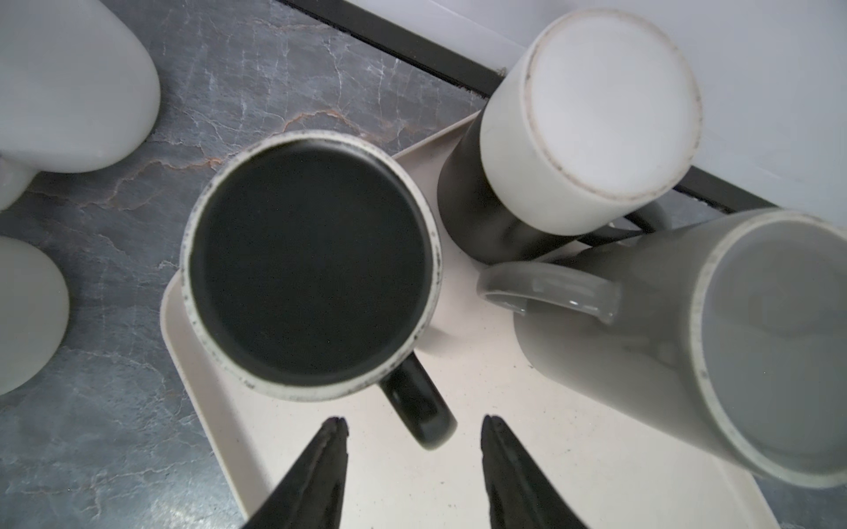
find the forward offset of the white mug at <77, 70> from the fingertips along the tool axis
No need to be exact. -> about 10 centimetres
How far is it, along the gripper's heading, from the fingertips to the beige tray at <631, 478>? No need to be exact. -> about 5 centimetres
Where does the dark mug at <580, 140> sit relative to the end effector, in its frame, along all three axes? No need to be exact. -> right by 6 centimetres, up by 8 centimetres and forward by 4 centimetres
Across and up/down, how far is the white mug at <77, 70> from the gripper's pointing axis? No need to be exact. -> left by 16 centimetres and up by 10 centimetres
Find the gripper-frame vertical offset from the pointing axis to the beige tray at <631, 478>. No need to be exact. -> down by 11 centimetres
